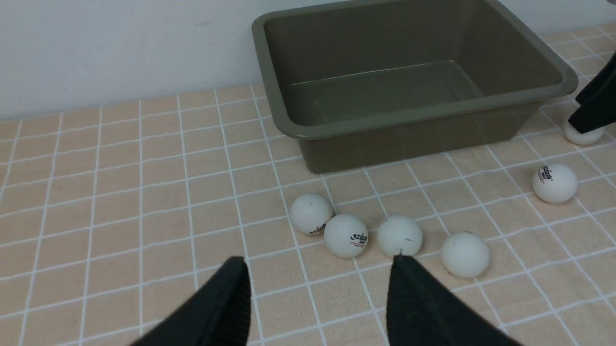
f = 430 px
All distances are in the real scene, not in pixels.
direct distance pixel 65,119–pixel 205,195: 232 millimeters
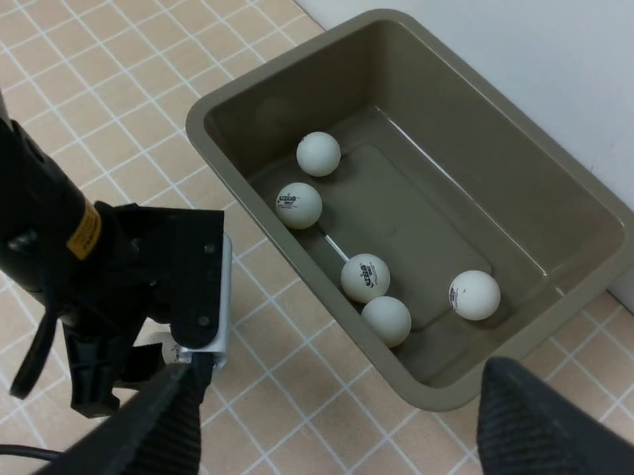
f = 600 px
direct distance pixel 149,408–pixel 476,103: 455 millimeters
